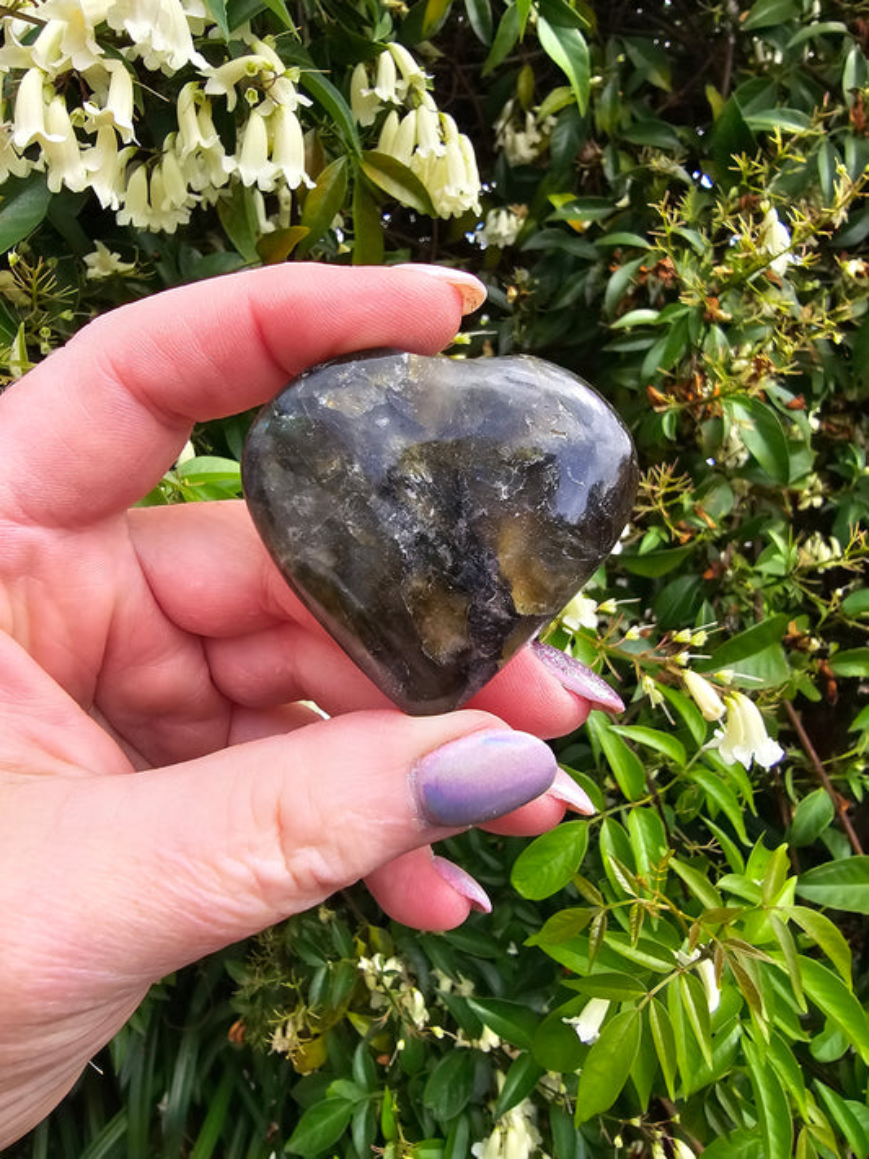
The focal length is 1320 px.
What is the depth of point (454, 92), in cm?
41.9
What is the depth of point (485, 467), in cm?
23.0
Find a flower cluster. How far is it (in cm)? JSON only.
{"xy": [418, 131], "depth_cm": 32.8}
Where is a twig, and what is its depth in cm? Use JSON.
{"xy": [824, 776], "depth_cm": 36.9}
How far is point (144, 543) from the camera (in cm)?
27.7
